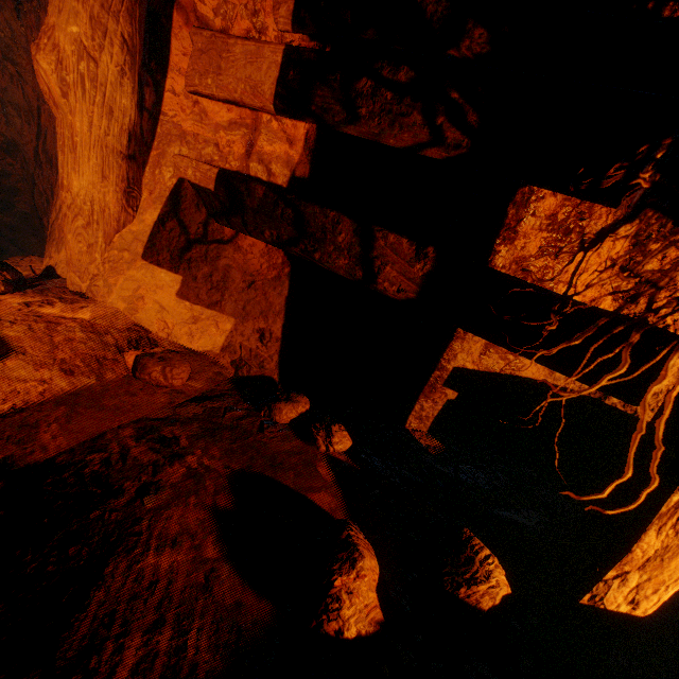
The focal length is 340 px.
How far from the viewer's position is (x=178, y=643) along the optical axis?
85cm

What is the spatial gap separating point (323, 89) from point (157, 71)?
98 cm

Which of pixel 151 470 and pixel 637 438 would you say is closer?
pixel 637 438

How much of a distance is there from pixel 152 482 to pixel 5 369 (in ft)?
2.42

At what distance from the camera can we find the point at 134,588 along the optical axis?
3.15ft

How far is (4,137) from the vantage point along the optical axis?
11.8 feet

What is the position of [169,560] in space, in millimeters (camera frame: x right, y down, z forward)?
(-511, 664, 1020)

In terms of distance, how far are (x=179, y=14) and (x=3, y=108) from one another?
3.22m

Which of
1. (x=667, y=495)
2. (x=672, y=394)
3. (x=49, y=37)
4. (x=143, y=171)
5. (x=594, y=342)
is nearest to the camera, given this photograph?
(x=672, y=394)

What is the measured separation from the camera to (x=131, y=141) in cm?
164

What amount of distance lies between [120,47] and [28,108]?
2679 mm

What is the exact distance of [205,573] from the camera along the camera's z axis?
40.6 inches

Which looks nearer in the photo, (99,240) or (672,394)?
(672,394)

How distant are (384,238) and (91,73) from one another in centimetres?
145

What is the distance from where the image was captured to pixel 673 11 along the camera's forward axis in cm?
113

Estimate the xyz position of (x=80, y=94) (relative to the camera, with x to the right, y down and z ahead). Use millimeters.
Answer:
(-1127, -1063, 1476)

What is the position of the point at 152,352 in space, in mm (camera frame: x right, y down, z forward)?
(-866, 61, 1570)

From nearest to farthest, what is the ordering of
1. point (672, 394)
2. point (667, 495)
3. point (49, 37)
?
point (672, 394), point (667, 495), point (49, 37)

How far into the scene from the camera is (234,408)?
170cm

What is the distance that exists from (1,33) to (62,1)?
2632mm

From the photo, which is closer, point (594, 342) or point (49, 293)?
point (594, 342)

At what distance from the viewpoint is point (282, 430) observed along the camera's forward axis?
1.68 meters

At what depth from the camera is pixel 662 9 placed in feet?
3.74
